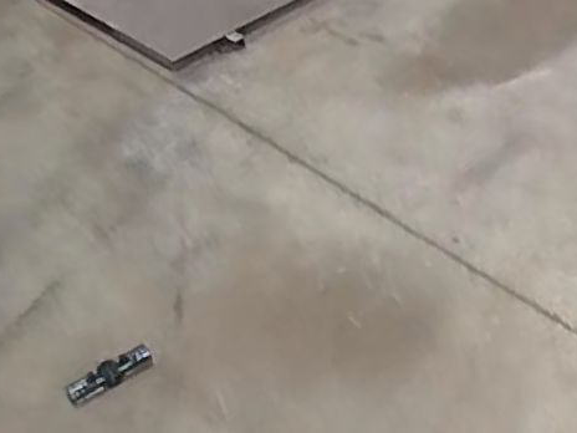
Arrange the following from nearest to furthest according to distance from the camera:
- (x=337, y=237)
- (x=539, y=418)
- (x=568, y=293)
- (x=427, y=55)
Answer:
1. (x=539, y=418)
2. (x=568, y=293)
3. (x=337, y=237)
4. (x=427, y=55)

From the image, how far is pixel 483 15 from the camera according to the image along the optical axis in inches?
83.10

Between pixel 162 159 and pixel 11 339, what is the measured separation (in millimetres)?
512

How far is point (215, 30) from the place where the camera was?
241.6cm

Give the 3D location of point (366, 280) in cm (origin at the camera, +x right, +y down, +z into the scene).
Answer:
(13.1, 10.8, 128.0)

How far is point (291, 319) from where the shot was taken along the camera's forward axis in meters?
1.240

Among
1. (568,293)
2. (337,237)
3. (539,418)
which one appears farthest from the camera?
(337,237)

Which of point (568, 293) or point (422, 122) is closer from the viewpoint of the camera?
point (568, 293)

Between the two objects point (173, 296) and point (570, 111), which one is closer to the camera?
point (173, 296)

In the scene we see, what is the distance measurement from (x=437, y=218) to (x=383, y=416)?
43.8cm

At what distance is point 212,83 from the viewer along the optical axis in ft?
6.012

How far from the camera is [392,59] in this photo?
6.324 feet

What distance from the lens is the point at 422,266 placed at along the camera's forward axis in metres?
1.280

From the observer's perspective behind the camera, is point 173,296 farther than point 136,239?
No

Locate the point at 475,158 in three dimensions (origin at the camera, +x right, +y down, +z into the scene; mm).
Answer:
(371, -115, 1509)

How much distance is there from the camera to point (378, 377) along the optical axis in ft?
3.797

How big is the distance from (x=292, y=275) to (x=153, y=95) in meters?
0.732

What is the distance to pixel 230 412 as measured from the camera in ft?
3.722

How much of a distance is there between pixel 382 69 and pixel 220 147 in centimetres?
45.7

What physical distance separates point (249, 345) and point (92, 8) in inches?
62.17

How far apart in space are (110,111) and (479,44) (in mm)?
1012

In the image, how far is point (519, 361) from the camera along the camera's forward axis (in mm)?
1151

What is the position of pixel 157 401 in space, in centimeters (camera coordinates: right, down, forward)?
(-19.9, 28.1, 115.8)
